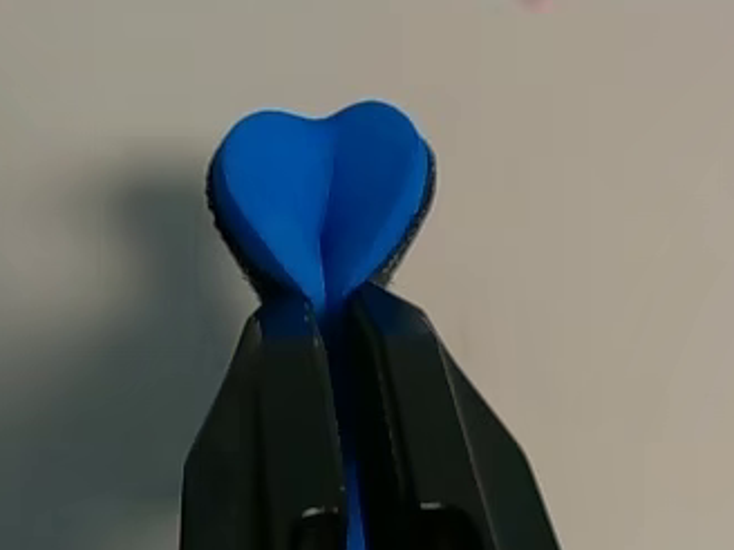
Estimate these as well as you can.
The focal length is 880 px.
1. Which is farther out, the eraser located at column 318, row 200 or the surface at column 444, row 385? Use a full sentence.
Out of the eraser located at column 318, row 200 and the surface at column 444, row 385, the one further from the camera is the eraser located at column 318, row 200.
2. Which is farther out, the surface at column 262, row 229 or the surface at column 292, row 546? Use a full sentence.
Out of the surface at column 262, row 229 and the surface at column 292, row 546, the one further from the camera is the surface at column 262, row 229.
3. Which is farther out, the surface at column 383, row 166 or the surface at column 146, row 19? Use a full sentence.
Out of the surface at column 383, row 166 and the surface at column 146, row 19, the one further from the camera is the surface at column 146, row 19.
